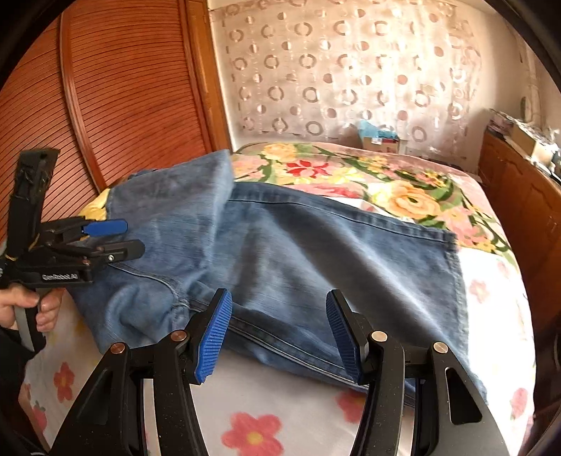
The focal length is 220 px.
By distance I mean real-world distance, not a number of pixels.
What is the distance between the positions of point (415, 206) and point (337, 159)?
46.4cm

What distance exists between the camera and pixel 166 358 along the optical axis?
0.193ft

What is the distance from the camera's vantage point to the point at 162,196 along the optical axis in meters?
0.241

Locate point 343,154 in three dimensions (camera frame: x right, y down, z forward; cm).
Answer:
(32.2, -38.3, 107.7)

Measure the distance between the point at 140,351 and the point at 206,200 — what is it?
178 millimetres

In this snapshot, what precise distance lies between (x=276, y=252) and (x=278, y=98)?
184.9 centimetres

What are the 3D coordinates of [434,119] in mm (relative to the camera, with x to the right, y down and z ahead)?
(1157, -844, 1238)

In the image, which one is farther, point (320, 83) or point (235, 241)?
point (320, 83)

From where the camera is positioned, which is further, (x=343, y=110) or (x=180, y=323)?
(x=343, y=110)

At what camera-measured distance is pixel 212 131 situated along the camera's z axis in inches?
44.73

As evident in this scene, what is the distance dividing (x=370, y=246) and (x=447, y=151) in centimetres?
177.8

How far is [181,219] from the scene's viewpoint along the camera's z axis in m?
0.210

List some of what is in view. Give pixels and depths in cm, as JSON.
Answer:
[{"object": "leg", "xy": [351, 252], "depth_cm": 18.7}, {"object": "bed", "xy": [298, 415], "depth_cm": 10.3}, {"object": "floral blanket", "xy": [386, 185], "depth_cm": 82.7}, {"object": "wooden slatted wall", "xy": [121, 86], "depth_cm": 56.1}]

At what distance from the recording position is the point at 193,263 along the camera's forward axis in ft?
0.628

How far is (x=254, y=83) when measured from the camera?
1.635 m

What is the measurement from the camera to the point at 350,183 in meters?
0.855

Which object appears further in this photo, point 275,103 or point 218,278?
point 275,103

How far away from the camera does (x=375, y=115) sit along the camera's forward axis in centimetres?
146.7
